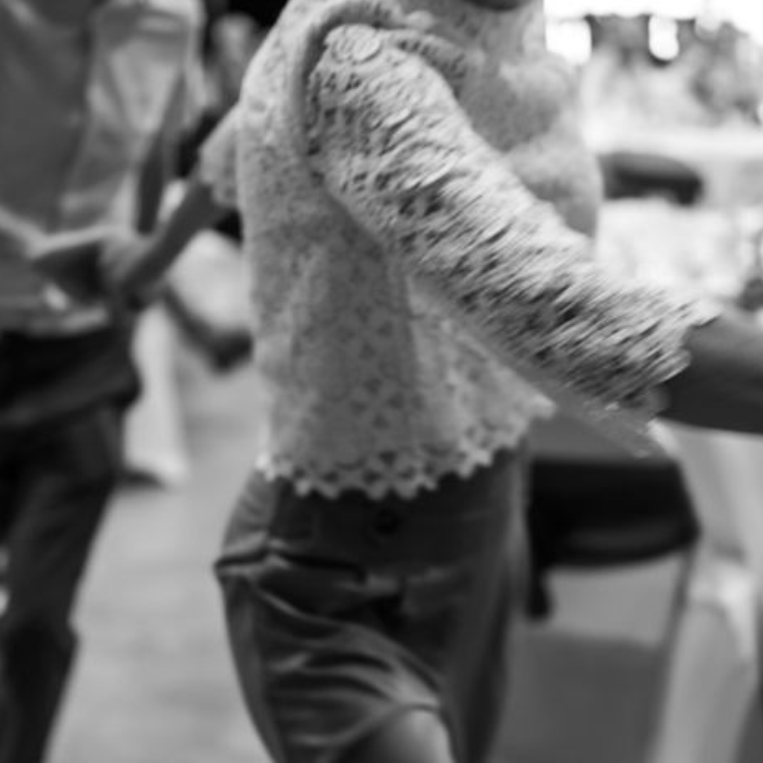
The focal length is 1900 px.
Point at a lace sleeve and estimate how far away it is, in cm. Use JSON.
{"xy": [484, 232], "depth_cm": 153.0}
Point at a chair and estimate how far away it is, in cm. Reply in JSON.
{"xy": [601, 507], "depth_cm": 304.1}
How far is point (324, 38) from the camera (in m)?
1.644
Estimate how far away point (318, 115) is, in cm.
164.4
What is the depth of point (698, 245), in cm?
315.3
